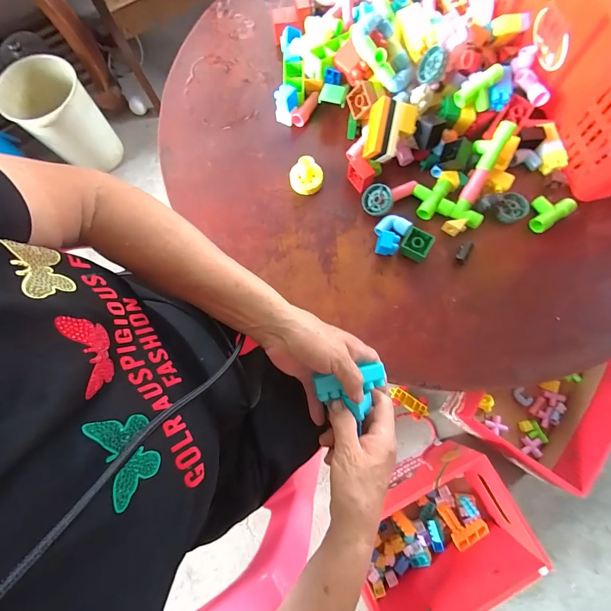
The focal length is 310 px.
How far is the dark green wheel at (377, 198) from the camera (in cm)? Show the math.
Edges: (377, 183), (377, 217)
True span ~ 4.5 cm
Apparent span = 217 - 183 = 34 px
Depth = focal length * true span / apparent span = 310 * 4.5 / 34 = 41.0 cm
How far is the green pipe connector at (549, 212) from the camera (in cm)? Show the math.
Edges: (529, 230), (574, 199)
True span ~ 7.2 cm
Apparent span = sqrt((574 - 529)**2 + (230 - 199)**2) = 55 px
Depth = focal length * true span / apparent span = 310 * 7.2 / 55 = 40.6 cm
